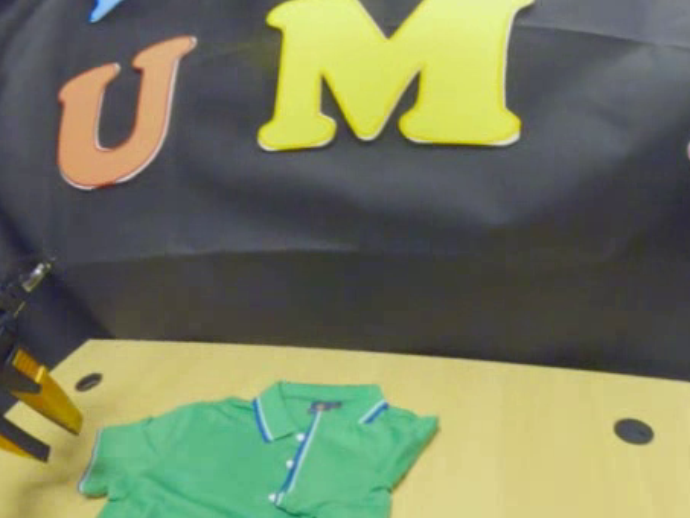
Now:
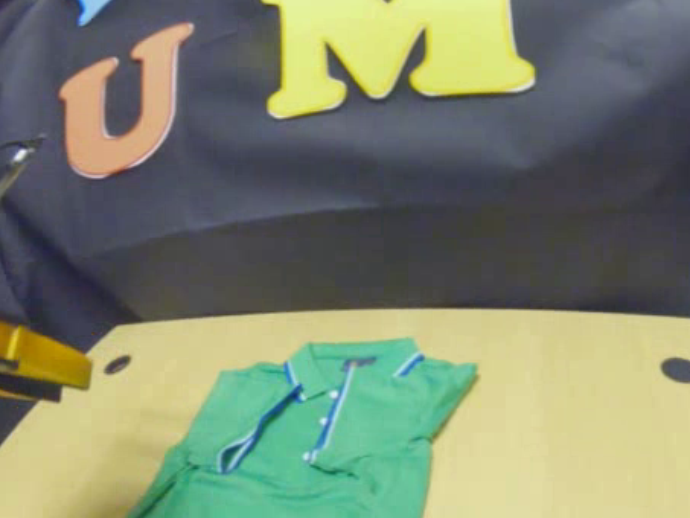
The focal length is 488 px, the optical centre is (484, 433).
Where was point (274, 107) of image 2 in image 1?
[265, 138]
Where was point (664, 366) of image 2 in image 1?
[617, 426]
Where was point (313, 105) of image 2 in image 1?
[302, 141]
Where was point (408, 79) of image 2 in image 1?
[398, 123]
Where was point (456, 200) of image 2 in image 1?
[432, 250]
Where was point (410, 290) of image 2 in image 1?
[379, 333]
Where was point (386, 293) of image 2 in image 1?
[355, 334]
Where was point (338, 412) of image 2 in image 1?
[304, 455]
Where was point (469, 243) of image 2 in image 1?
[441, 292]
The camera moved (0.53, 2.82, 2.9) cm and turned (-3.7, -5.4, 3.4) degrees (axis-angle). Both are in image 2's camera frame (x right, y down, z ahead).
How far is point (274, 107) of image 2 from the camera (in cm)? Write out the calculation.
In image 1: (265, 138)
Lens distortion: too large to triangulate
Estimated depth ≈ 46.3 cm
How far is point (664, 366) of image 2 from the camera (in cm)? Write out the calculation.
In image 1: (617, 426)
Lens distortion: too large to triangulate
Estimated depth ≈ 56.2 cm
